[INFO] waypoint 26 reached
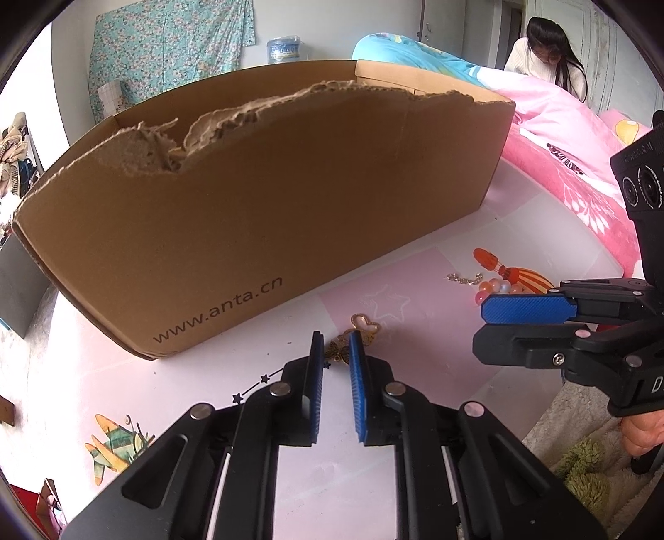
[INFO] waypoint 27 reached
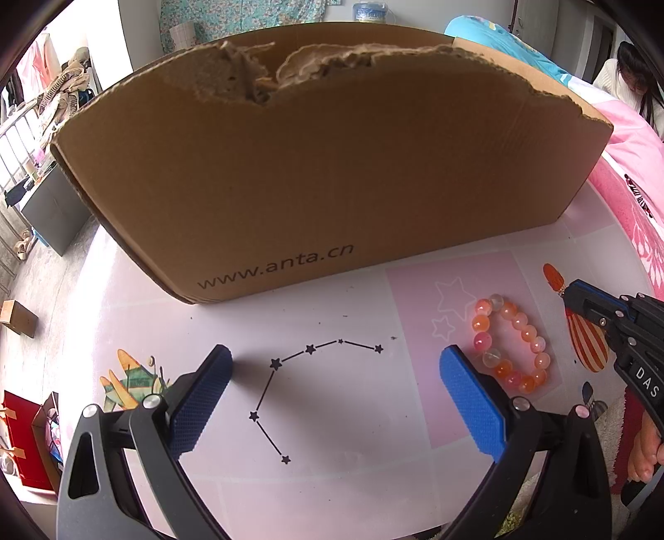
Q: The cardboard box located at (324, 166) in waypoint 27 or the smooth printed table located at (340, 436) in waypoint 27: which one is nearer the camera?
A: cardboard box
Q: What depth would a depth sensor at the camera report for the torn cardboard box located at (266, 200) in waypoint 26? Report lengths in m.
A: 0.089
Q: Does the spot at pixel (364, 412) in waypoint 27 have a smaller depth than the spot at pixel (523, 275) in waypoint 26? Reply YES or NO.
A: YES
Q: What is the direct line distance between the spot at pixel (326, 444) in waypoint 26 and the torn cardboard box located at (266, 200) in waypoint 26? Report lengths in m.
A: 0.106
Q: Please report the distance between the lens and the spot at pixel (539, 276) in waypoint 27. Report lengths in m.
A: 0.134
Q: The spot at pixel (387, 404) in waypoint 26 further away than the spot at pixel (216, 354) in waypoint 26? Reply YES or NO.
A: NO
